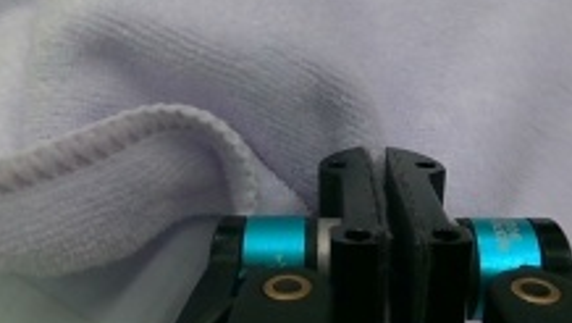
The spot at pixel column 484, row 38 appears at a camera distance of 13.6 centimetres.
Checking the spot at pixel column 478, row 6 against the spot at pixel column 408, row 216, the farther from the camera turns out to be the spot at pixel column 478, row 6.
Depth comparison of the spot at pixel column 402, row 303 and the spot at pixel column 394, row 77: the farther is the spot at pixel column 394, row 77.
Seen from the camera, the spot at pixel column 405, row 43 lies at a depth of 13.5 centimetres.
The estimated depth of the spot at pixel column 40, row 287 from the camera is 11.5 centimetres.
